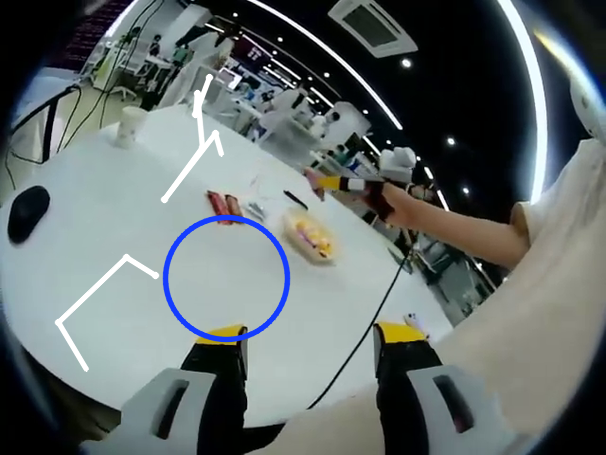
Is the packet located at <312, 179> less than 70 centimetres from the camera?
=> Yes
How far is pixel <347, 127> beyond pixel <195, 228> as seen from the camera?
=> 460.7 centimetres
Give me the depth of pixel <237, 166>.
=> 65.3 centimetres
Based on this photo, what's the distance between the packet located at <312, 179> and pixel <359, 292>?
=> 37.3 centimetres
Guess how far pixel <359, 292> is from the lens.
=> 58.5 centimetres
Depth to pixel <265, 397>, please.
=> 18.5 centimetres
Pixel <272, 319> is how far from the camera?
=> 29.8 centimetres
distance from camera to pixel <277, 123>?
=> 157.6 centimetres
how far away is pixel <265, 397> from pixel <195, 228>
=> 29.2 centimetres
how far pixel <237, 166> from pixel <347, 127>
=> 518.8 centimetres
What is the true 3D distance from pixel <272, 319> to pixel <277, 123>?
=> 168.9 centimetres
